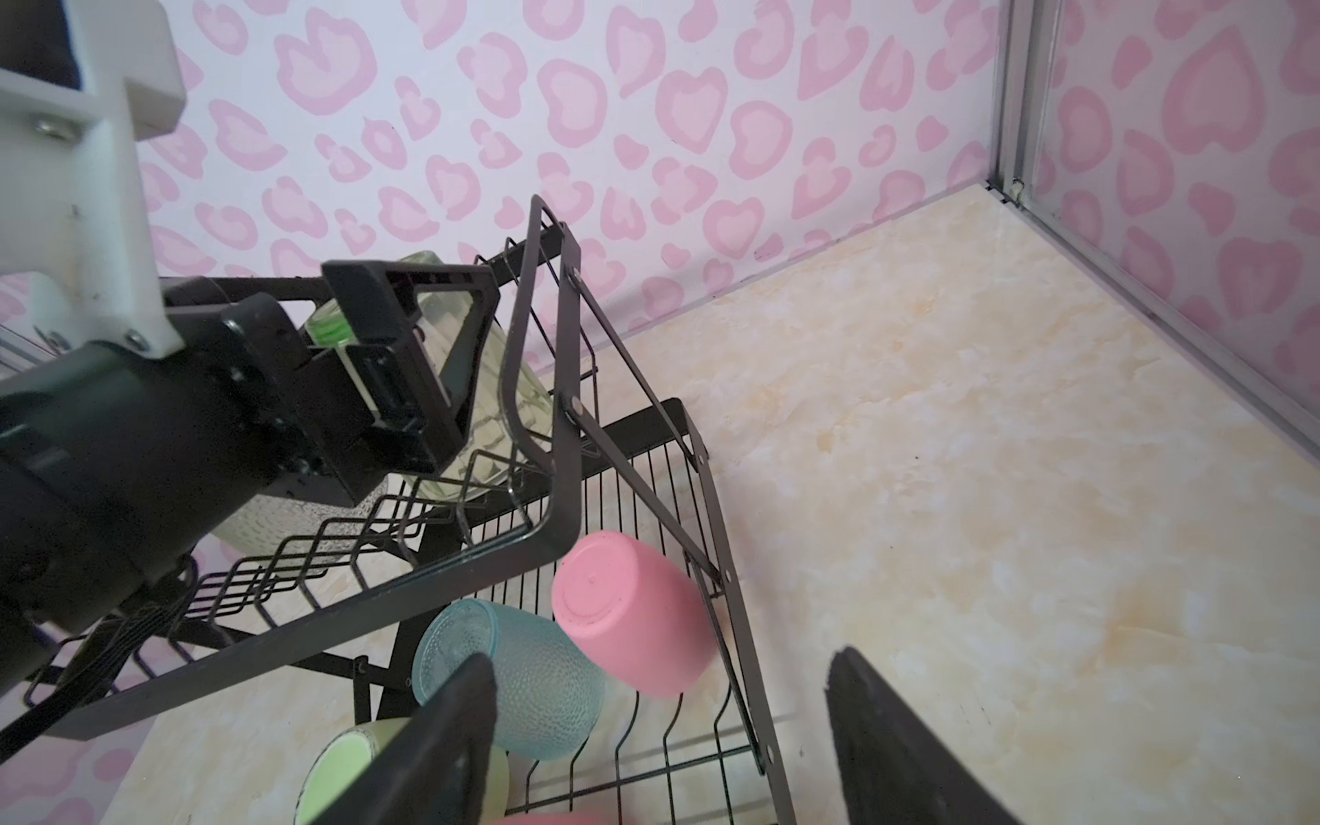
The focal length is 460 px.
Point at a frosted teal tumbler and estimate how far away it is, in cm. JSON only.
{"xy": [547, 680], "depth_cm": 28.6}
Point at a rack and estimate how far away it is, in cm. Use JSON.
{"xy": [680, 760], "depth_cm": 29.3}
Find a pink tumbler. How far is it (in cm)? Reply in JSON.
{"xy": [625, 599], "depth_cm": 25.0}
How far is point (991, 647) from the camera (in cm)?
27.5
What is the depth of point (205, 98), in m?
0.448
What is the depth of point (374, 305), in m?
0.134
